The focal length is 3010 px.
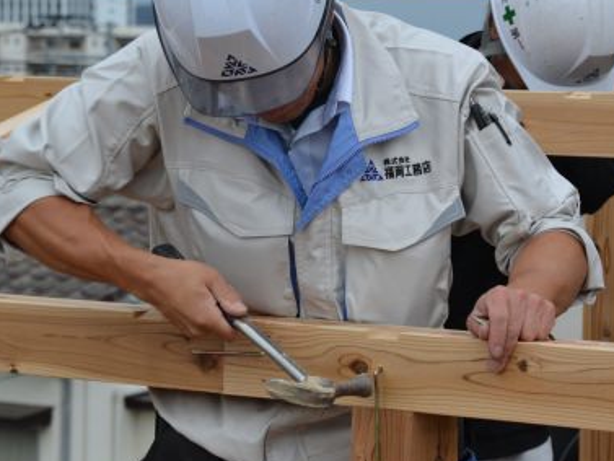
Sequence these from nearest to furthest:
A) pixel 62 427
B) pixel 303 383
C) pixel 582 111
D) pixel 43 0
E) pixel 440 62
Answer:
pixel 303 383
pixel 440 62
pixel 582 111
pixel 62 427
pixel 43 0

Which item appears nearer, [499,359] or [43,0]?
[499,359]

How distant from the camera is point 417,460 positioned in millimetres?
4750

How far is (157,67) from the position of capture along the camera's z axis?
530 centimetres

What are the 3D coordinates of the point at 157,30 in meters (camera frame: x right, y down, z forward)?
(-0.25, -0.34, 5.07)

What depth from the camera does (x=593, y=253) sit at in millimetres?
5237

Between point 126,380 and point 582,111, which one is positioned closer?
point 126,380

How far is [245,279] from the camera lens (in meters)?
5.25

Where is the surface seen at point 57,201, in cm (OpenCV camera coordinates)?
(-43, -5, 521)

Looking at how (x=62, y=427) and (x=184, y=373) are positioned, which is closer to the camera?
(x=184, y=373)

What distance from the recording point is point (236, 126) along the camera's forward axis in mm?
5195

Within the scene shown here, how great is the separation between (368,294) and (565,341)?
2.12 feet

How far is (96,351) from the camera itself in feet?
17.0

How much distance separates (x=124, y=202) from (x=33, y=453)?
12.3ft

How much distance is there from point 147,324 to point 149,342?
0.03 meters

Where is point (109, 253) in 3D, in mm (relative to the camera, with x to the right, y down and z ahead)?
(-329, 38, 5039)

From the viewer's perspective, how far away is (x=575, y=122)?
7.45 metres

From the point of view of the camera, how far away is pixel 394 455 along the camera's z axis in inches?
187

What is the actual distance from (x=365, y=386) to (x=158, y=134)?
34.1 inches

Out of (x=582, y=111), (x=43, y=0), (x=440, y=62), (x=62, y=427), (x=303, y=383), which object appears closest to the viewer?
(x=303, y=383)

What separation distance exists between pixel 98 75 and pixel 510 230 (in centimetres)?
78

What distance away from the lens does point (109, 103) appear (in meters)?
5.28

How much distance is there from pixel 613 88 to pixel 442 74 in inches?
119
